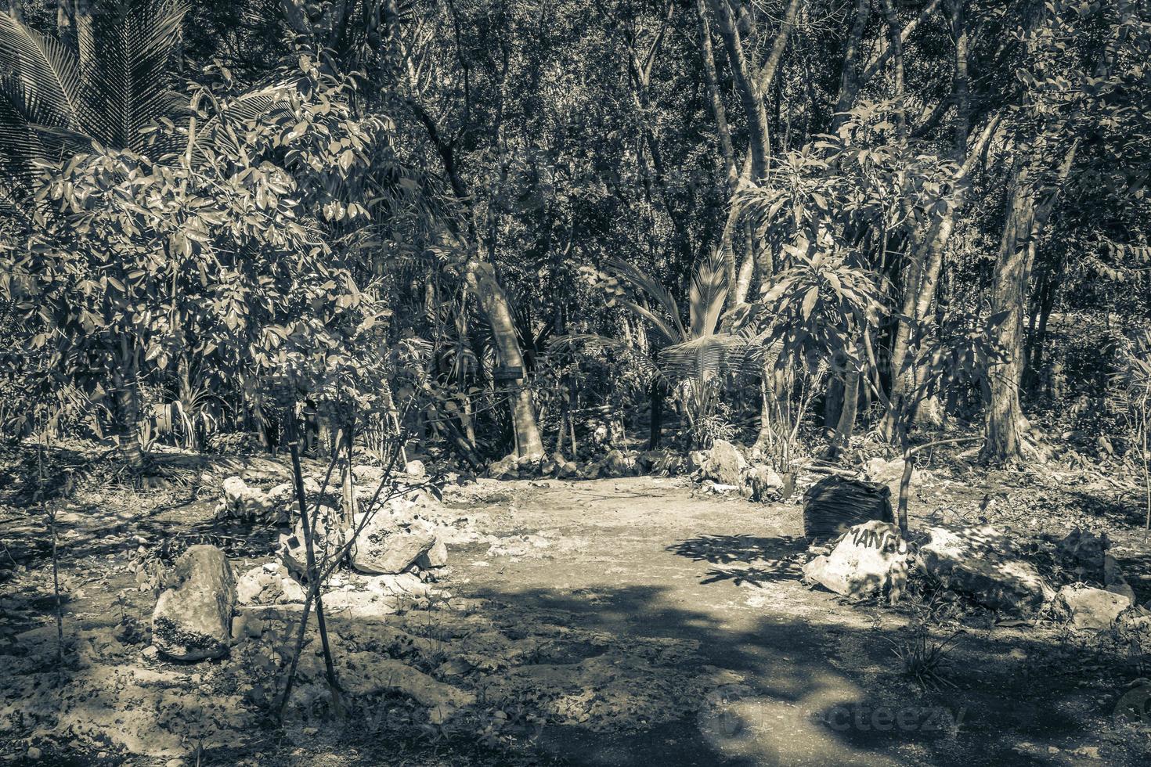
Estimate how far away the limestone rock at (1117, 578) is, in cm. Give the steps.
Edges: (1105, 554), (1133, 603)
Physical size ≈ 41.0 cm
Size in the image = √((1133 - 1105)² + (603 - 554)²) = 56 px
Focal length ≈ 920 px
Depth = focal length · physical size / size in the image = 920 · 41.0 / 56 = 673.6 cm
